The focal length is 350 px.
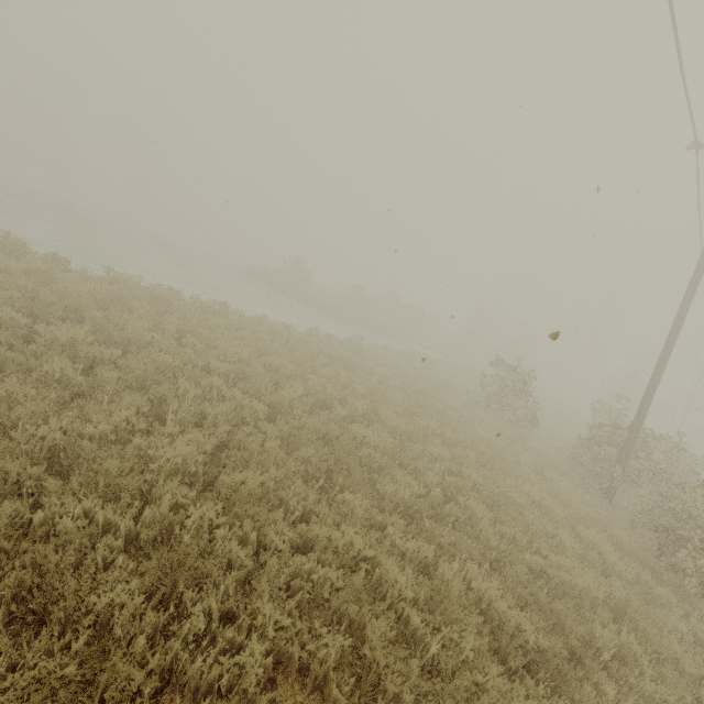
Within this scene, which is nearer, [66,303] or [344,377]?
[66,303]

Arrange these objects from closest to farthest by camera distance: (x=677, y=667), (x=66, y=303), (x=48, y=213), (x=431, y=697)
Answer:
(x=431, y=697) → (x=677, y=667) → (x=66, y=303) → (x=48, y=213)

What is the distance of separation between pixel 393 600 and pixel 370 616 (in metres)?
0.66

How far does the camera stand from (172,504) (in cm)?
460

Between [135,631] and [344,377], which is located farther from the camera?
[344,377]

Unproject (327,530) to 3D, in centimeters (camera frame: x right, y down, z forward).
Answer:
(-33, 238, 469)

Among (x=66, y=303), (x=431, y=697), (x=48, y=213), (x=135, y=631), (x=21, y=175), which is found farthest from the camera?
(x=21, y=175)

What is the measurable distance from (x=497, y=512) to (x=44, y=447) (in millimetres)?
8208

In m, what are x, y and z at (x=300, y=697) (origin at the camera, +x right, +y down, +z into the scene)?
(-0.49, 3.31, 3.37)

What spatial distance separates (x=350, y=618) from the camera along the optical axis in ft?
13.6

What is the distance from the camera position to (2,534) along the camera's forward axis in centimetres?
348

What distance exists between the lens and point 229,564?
4273 millimetres

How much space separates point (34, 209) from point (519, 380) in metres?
26.0

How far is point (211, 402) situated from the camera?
7.41 metres

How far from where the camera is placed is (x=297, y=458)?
6.63 meters

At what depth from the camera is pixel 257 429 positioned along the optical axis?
734cm

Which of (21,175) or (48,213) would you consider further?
(21,175)

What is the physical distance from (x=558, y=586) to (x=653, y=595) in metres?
2.75

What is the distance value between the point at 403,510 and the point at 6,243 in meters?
12.9

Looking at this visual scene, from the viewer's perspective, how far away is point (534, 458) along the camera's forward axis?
11742mm

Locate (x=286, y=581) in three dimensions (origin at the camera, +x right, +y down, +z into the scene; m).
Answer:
(-0.80, 2.79, 4.29)
